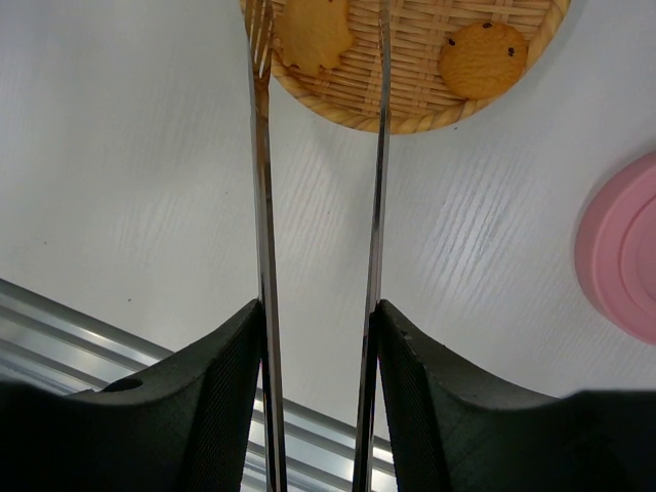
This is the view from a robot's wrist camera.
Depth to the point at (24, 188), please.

In camera coordinates, the point at (24, 188) has a depth of 29.2 centimeters.

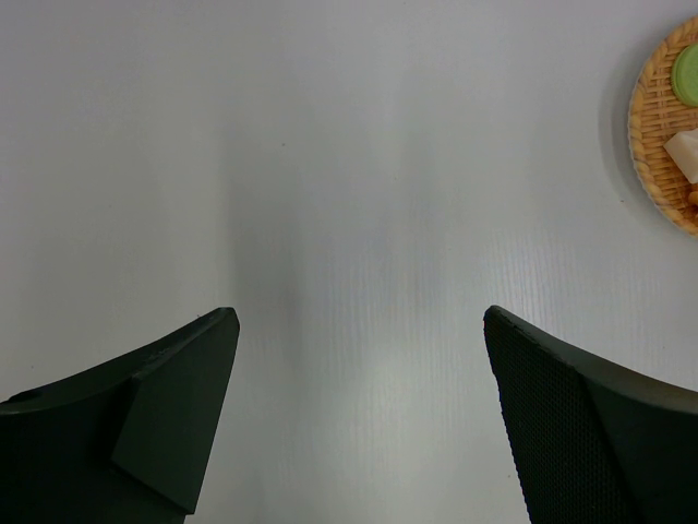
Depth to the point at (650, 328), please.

In camera coordinates, the point at (650, 328) has a depth of 31.7 centimeters.

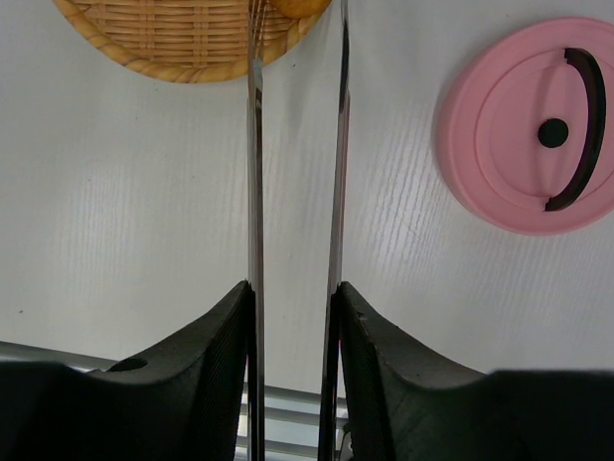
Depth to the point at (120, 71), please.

In camera coordinates, the point at (120, 71) has a depth of 23.8 centimeters.

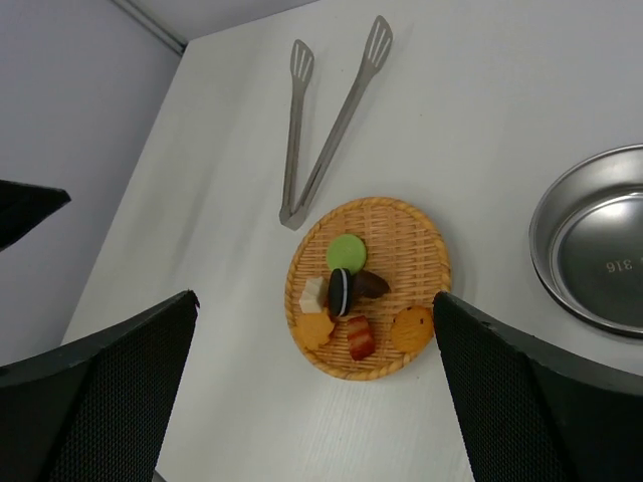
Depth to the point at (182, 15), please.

In camera coordinates, the point at (182, 15) has a depth of 79.0 centimeters.

